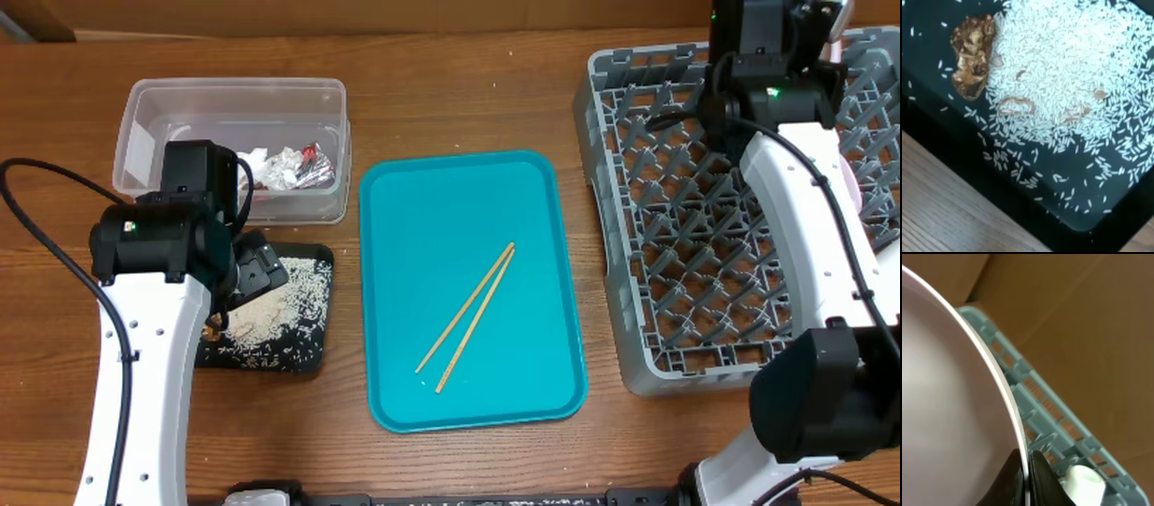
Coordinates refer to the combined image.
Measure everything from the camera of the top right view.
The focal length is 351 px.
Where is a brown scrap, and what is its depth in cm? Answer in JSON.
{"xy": [971, 54], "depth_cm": 25.8}
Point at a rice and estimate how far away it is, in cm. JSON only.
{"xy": [1087, 71], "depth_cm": 26.6}
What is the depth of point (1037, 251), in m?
0.306
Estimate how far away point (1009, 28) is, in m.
0.270
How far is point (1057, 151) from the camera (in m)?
0.283
